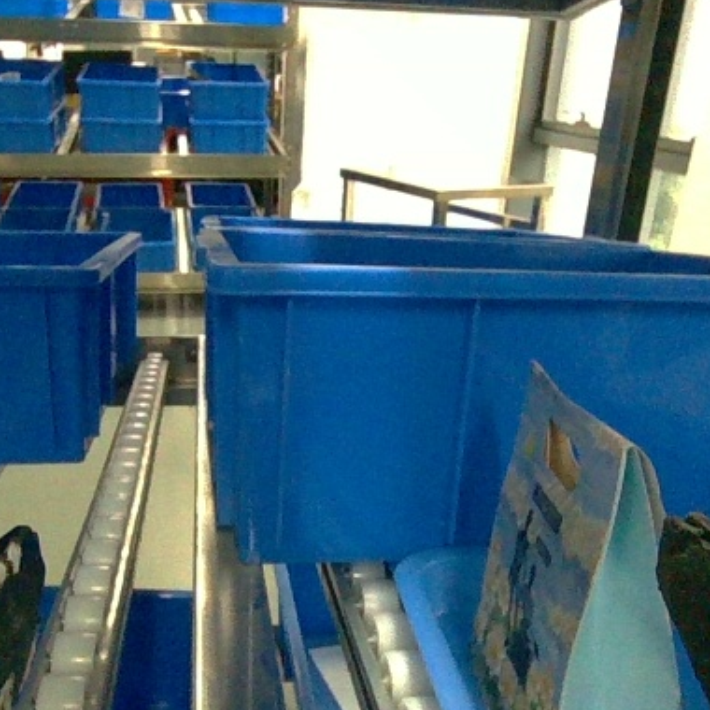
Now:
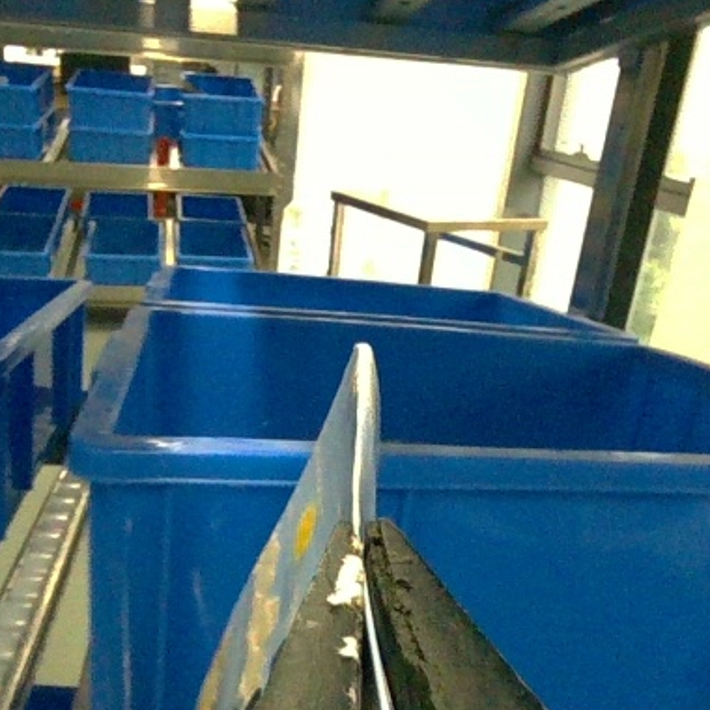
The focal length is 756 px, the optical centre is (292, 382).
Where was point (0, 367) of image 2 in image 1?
[96, 274]
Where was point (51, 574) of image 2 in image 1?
[140, 465]
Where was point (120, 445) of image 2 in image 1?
[246, 266]
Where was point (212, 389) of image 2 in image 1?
hidden
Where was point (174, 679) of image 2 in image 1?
[293, 470]
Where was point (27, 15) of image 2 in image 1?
out of view
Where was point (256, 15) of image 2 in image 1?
out of view
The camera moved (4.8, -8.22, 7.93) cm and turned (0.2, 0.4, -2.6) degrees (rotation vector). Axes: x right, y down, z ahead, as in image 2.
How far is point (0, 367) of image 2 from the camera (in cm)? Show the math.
In image 1: (96, 274)
Lens distortion: small
Without the rotation = (96, 274) rotated by (-0.2, -0.4, 2.6) degrees = (96, 268)
Disparity in y = 268 − 367 = -99 px
Pixels from centre = 268 − 382 = -114 px
Depth = (focal length × move down − pixels from centre × move ahead) ÷ disparity = (756 × (-8.22) − (-114) × 7.93) ÷ (-99) = (-6214.32 − (-904.02)) ÷ (-99) = -5310.3 ÷ (-99) = 53.6 cm
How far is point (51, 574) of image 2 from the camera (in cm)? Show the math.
In image 1: (140, 465)
Lens distortion: small
Without the rotation = (140, 465) rotated by (-0.2, -0.4, 2.6) degrees = (131, 461)
Disparity in y = 461 − 574 = -113 px
Pixels from centre = 461 − 382 = 79 px
Depth = (focal length × move down − pixels from centre × move ahead) ÷ disparity = (756 × (-8.22) − 79 × 7.93) ÷ (-113) = (-6214.32 − 626.47) ÷ (-113) = -6840.79 ÷ (-113) = 60.5 cm
